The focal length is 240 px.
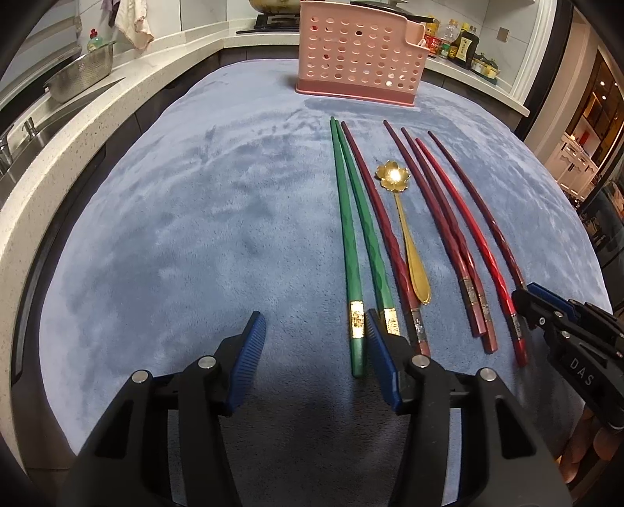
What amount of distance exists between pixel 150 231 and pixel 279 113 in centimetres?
18.8

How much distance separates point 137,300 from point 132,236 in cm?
4.8

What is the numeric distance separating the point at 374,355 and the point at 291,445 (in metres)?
0.059

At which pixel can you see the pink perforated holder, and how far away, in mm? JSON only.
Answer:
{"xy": [359, 54], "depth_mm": 231}

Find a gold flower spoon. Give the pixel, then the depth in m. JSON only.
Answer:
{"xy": [394, 175], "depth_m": 0.175}

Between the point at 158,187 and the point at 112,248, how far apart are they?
60 mm

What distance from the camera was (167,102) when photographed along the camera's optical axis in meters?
0.332

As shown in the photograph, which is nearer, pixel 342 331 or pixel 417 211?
pixel 342 331

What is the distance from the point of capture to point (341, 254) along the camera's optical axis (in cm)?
14.1

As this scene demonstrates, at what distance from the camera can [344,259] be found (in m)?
0.139

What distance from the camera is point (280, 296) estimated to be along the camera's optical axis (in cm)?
12.5

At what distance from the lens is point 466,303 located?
12.8cm

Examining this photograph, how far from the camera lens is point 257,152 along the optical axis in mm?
185

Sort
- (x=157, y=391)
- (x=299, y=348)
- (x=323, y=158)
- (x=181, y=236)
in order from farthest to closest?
(x=323, y=158) → (x=181, y=236) → (x=299, y=348) → (x=157, y=391)

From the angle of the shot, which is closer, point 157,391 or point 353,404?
point 157,391

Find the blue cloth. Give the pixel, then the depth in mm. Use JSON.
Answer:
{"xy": [214, 218], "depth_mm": 144}

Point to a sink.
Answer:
[57, 124]

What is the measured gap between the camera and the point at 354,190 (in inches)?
6.73

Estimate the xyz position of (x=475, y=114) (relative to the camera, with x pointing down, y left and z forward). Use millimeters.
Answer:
(-275, -325, 334)

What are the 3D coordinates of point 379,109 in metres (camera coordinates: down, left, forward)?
(-0.191, -0.090, 0.268)

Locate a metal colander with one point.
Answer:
[81, 74]

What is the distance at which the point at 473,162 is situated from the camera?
221 mm
